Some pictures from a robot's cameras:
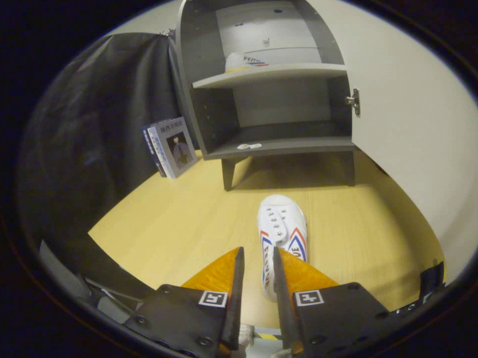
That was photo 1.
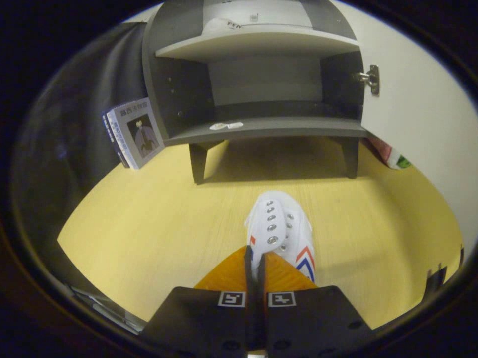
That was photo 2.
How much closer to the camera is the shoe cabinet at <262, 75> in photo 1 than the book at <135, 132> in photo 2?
0.167 m.

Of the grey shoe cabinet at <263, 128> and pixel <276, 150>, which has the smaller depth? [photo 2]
The grey shoe cabinet at <263, 128>.

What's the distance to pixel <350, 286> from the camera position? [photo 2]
0.127 m.

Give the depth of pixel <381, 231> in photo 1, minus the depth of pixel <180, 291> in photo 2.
0.145 m.

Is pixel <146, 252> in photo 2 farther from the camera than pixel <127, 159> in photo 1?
No.

